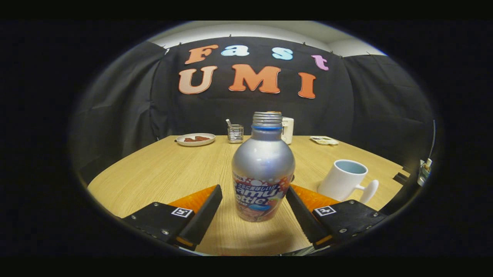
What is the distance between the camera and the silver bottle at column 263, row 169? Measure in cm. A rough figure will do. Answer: I'd say 10 centimeters.
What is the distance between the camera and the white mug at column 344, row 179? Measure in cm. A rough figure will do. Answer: I'd say 14 centimeters.
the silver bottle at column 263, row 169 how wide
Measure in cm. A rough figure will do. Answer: I'd say 6 centimeters.
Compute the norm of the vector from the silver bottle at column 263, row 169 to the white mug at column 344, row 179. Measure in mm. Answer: I'd say 134 millimeters.
